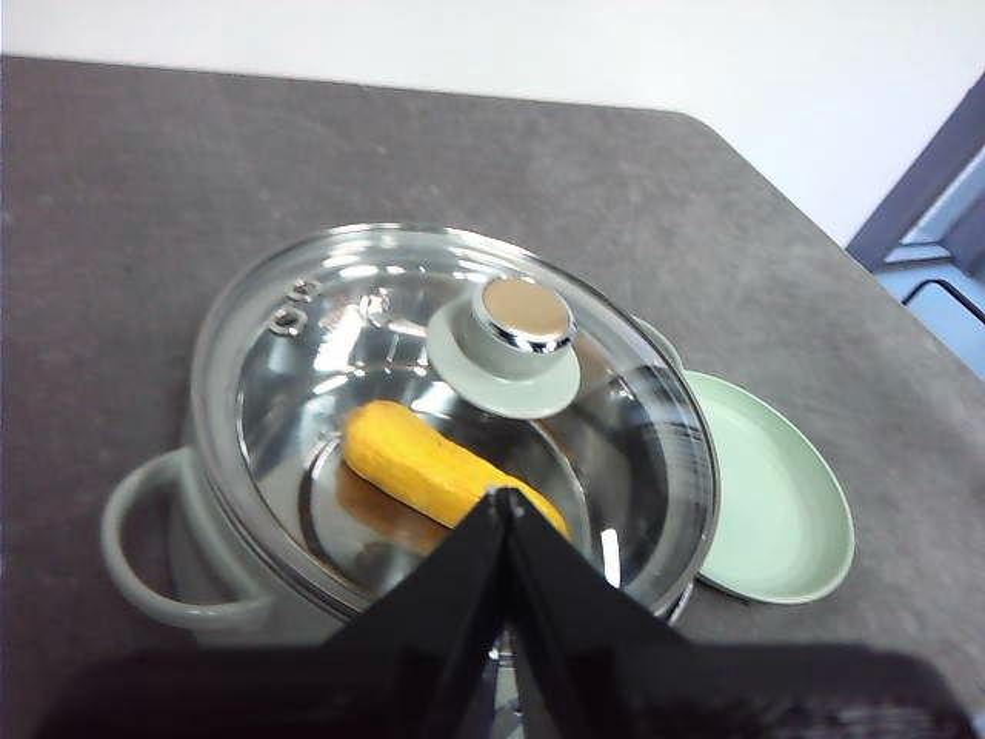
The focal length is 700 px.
Q1. Gripper's leading side when heading for the corn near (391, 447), camera view: left or right?
A) right B) left
A1. B

Q2. Would the lid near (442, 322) have a smaller row number than the corn in an image array where row 0 is the top?
A) yes B) no
A2. A

